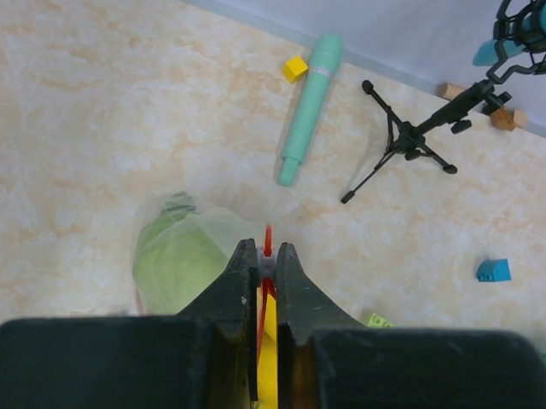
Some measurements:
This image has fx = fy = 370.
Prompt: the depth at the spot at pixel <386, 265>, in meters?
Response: It's roughly 0.525 m from the lens.

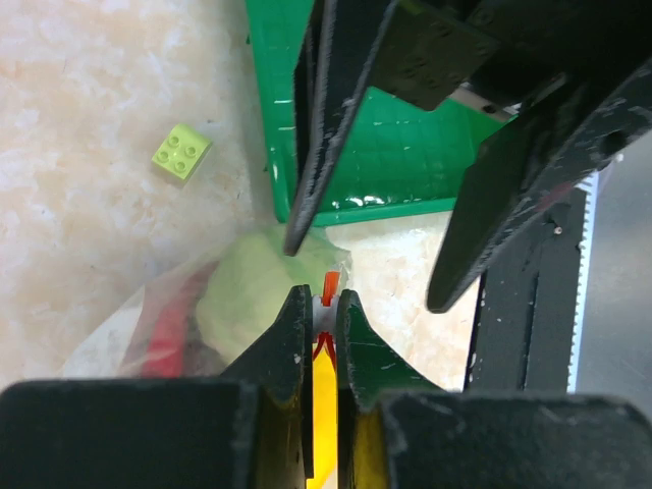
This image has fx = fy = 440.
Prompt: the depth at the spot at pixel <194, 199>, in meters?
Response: It's roughly 0.392 m from the lens.

